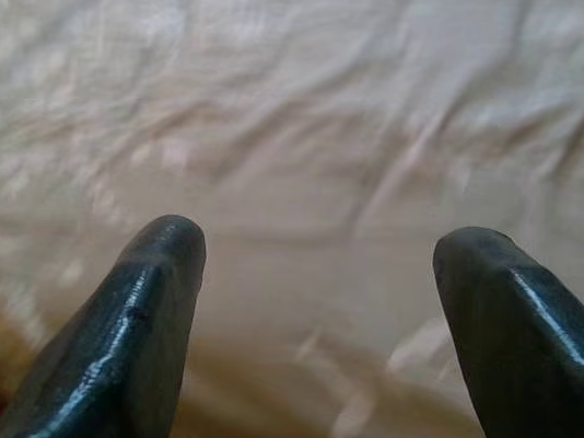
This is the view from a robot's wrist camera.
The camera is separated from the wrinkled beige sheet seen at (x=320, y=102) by 476 mm.
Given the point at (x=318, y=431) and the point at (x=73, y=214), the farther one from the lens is the point at (x=73, y=214).
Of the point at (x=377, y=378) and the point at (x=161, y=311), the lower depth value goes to the point at (x=161, y=311).
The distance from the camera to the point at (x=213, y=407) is 371 mm.
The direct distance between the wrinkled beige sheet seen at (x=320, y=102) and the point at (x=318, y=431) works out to 324 mm.
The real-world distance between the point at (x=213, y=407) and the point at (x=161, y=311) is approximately 339 mm.
